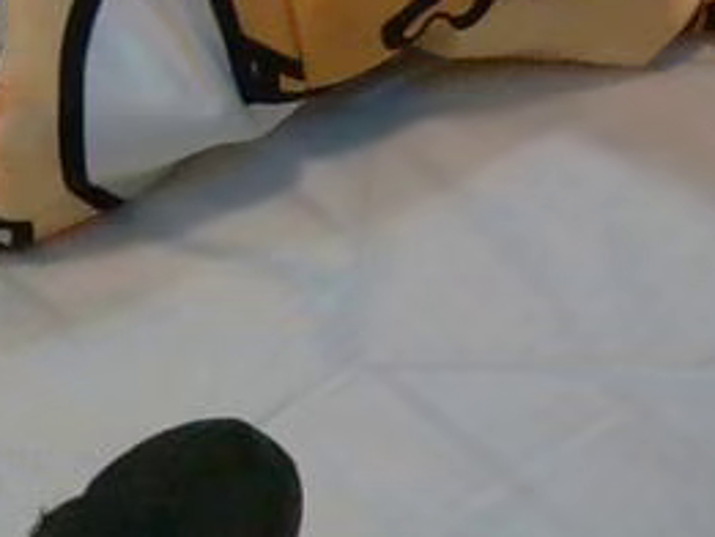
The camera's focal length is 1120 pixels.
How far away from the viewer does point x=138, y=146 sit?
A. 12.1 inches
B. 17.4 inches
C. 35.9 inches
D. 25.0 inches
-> A
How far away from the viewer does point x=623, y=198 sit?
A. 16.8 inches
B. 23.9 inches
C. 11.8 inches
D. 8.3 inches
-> C
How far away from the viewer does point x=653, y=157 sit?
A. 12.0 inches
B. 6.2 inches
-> A
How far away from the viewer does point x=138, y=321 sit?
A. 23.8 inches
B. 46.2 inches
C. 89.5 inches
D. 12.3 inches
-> D
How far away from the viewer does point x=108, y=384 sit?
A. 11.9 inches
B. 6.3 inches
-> A
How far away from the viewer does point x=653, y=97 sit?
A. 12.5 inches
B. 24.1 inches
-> A
